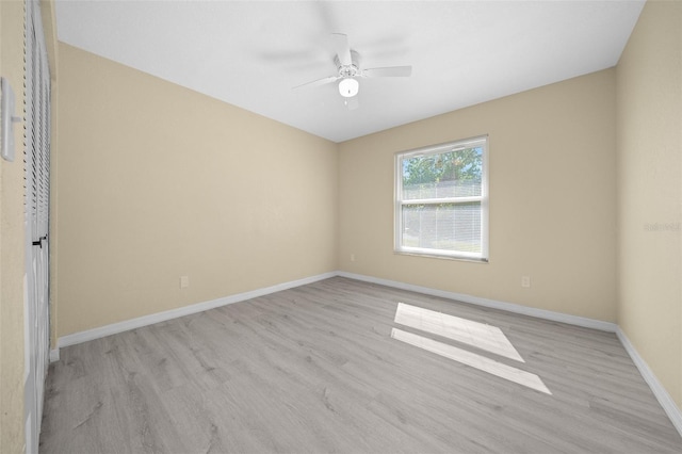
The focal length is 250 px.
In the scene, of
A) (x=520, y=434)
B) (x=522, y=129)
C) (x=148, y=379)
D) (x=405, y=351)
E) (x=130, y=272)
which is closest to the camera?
(x=520, y=434)

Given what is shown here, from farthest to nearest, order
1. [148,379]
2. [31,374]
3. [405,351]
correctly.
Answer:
[405,351] > [148,379] > [31,374]

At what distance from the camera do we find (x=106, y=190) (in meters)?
2.35

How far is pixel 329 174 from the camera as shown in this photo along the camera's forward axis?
4.74 meters

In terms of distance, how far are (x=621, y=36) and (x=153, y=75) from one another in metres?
4.31

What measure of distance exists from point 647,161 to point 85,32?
4416 mm

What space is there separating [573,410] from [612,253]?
6.16 ft

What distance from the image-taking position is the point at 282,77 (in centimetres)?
267

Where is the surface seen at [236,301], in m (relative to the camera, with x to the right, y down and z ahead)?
(-1.39, 0.98, 3.32)

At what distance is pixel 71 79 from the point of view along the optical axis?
2.18 meters

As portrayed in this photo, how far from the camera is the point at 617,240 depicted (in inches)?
96.3

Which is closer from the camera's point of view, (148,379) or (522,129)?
(148,379)

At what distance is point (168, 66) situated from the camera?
98.1 inches

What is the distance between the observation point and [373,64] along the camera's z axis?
8.03 feet

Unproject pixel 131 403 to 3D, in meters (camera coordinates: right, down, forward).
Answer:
(-1.25, 1.06, 1.50)

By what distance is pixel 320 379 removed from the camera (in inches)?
68.2

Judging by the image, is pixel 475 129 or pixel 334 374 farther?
pixel 475 129

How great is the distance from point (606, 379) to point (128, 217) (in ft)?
13.7

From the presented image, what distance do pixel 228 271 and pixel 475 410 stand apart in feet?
9.63

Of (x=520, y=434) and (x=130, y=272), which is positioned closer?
(x=520, y=434)

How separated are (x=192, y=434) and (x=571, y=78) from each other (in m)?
4.36

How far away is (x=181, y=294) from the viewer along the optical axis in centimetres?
285

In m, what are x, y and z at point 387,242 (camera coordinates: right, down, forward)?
(0.77, 0.26, 4.20)
